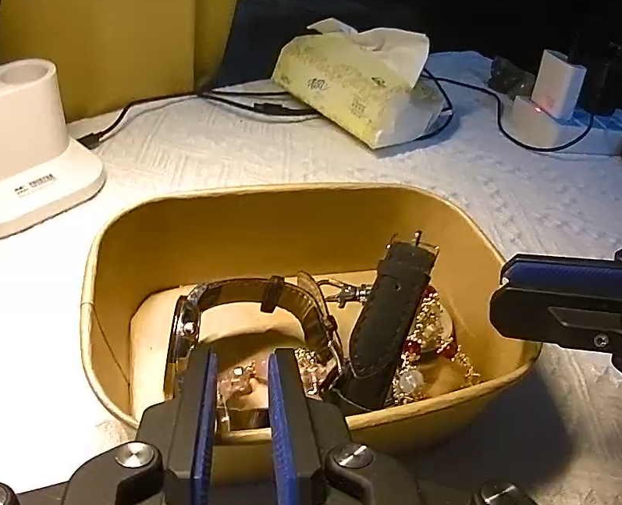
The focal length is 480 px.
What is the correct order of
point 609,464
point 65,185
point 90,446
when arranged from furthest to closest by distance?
point 65,185 → point 609,464 → point 90,446

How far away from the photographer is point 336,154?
352 mm

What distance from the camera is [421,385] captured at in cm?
18.7

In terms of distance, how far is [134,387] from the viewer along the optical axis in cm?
17.8

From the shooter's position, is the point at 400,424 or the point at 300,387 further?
the point at 400,424

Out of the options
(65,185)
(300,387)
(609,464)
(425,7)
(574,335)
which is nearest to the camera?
(300,387)

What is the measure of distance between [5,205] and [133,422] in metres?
0.196

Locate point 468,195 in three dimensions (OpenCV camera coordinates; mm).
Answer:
(115, -40, 333)

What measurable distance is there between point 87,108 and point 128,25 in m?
0.078

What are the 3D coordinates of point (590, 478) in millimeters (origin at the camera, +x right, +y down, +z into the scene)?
(131, 102, 175)

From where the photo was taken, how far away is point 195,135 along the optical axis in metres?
0.350

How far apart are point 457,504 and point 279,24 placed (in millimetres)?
538

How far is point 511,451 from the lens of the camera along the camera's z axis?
0.606ft

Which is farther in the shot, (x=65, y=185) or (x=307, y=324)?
(x=65, y=185)

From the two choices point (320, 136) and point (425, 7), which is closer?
point (320, 136)

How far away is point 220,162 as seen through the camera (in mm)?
325

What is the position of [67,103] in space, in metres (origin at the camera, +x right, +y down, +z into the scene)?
(-0.192, -0.120, 0.336)

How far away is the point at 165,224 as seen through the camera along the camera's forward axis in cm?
19.9

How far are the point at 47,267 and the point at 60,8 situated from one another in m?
0.198

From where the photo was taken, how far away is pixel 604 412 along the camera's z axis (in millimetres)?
203

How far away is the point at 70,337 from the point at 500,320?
0.177 metres

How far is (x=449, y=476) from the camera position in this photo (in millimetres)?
174

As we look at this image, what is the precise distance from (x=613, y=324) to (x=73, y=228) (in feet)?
0.861
